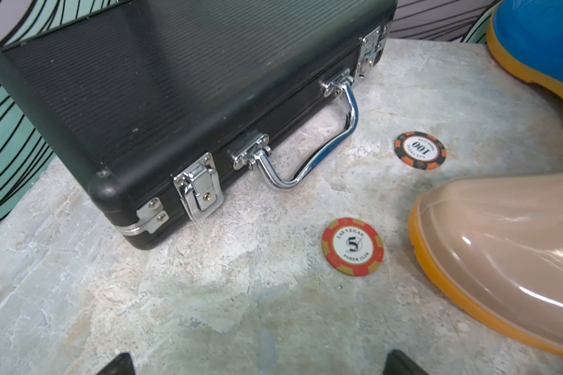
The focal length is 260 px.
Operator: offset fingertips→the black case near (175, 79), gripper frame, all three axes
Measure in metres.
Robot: Left by 0.059 meters; up by 0.085 meters; forward by 0.139 meters
